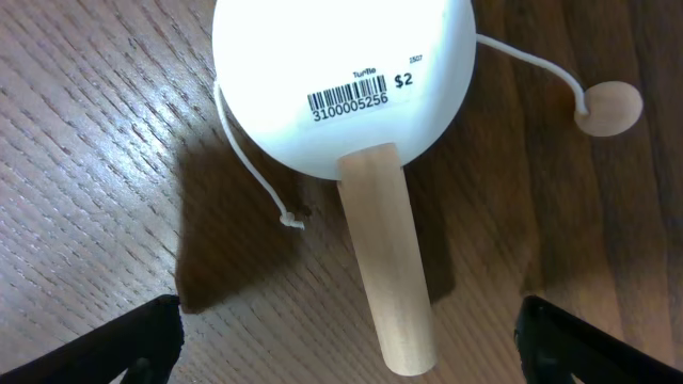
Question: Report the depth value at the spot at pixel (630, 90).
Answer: Roughly 0.078 meters.

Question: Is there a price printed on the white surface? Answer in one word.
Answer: Yes

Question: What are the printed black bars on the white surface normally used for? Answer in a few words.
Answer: Scanning at a checkout

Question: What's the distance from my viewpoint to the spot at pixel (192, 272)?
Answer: Roughly 0.095 meters.

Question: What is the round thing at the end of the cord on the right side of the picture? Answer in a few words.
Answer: A small wooden bead

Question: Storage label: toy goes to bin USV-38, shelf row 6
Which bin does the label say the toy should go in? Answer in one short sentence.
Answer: The toy should go in bin USV-38.

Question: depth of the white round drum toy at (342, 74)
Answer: Roughly 0.065 meters.

